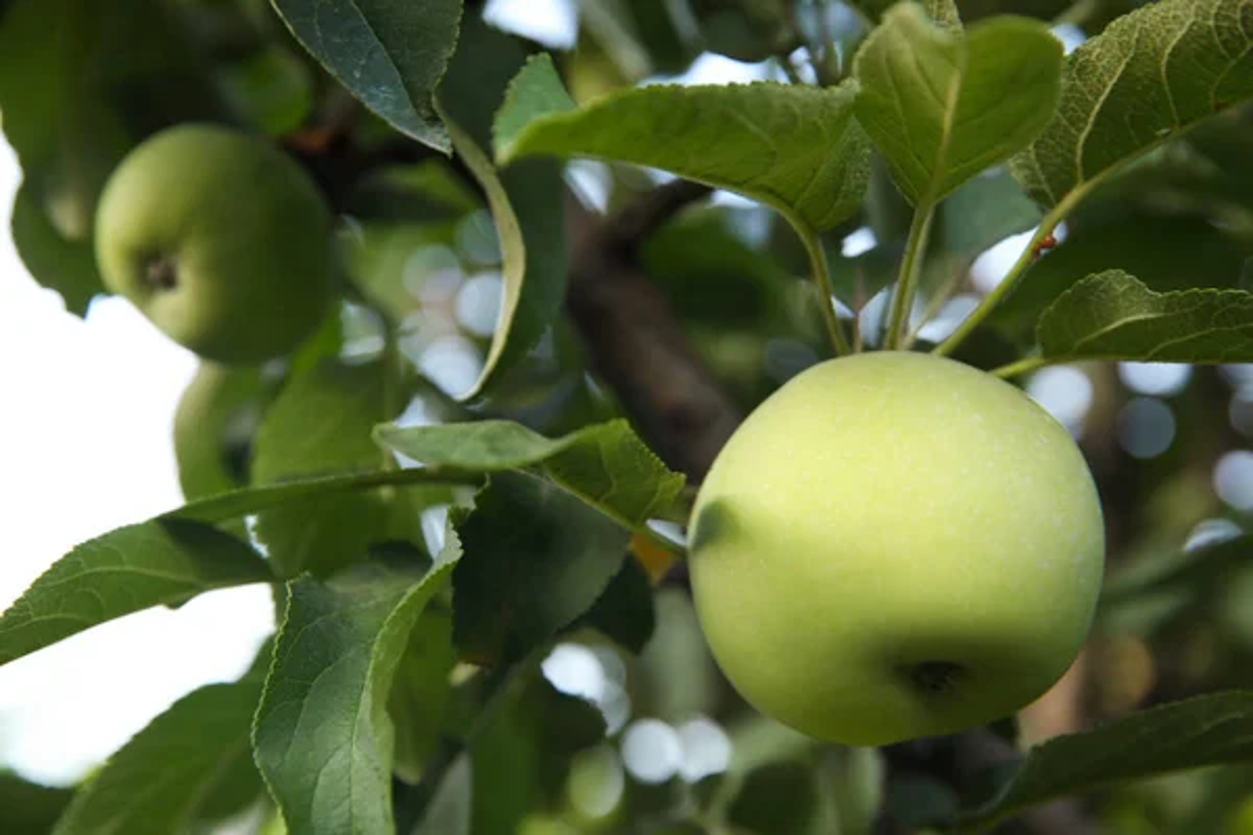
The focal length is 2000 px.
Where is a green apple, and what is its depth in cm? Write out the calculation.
Location: (896, 550)
Endpoints: (696, 595), (1097, 504)
Apparent span = sqrt((1097 - 696)^2 + (595 - 504)^2) = 411 px
Real span: about 7.0 cm
Distance from the camera = focal length * real span / apparent span = 2000 * 7.0 / 411 = 34.1 cm
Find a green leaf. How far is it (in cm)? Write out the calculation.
Location: (506, 201)
Endpoints: (473, 17), (531, 347)
Apparent span = sqrt((531 - 473)^2 + (347 - 17)^2) = 335 px
Real span: about 7.1 cm
Distance from the camera = focal length * real span / apparent span = 2000 * 7.1 / 335 = 42.4 cm
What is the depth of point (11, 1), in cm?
50.9
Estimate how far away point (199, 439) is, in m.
0.579
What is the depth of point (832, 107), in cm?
33.6
